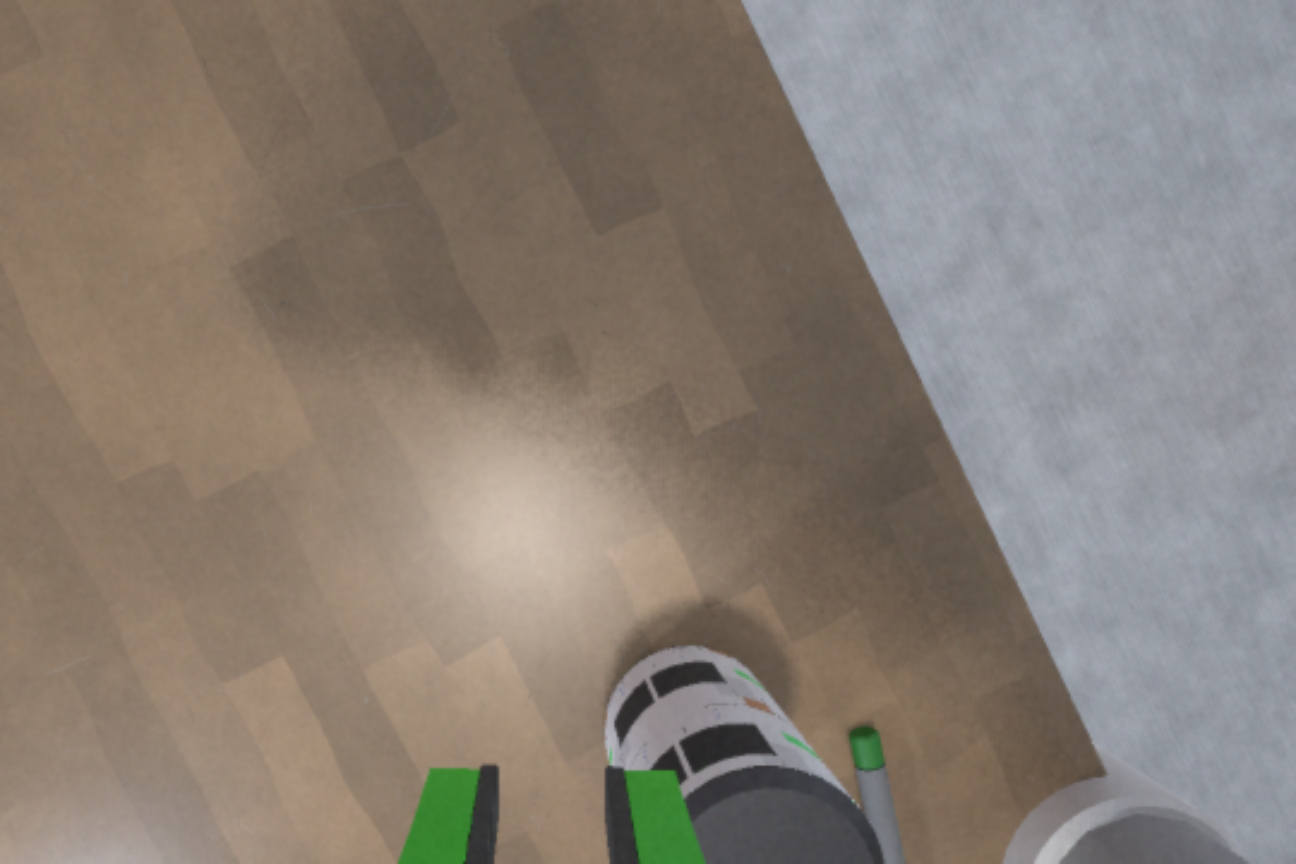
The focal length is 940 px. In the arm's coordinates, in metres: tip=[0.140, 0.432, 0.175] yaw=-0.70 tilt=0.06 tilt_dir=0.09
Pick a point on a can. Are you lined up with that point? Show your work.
Can: pixel (735, 762)
Spot straight below the gripper: (526, 519)
Offset right in the picture ≈ 0.056 m
Offset up in the picture ≈ -0.051 m
Picture right, in the arm's axes = (cos(yaw), sin(yaw)) = (cos(-0.70), sin(-0.70)) = (0.765, -0.644)
Picture up, in the arm's axes = (-sin(yaw), cos(yaw)) = (0.644, 0.765)
Move = offset right × picture right + offset up × picture up = 0.056 × (0.765, -0.644) + (-0.051) × (0.644, 0.765) = (0.010, -0.075) m
Goal = tip + move = (0.140, 0.432) + (0.010, -0.075) = (0.150, 0.357) m
Length of the move = √(0.010² + (-0.075)²) = 0.076 m
Lined up (within 0.02 m)? 0.076 ≥ 0.02, so no
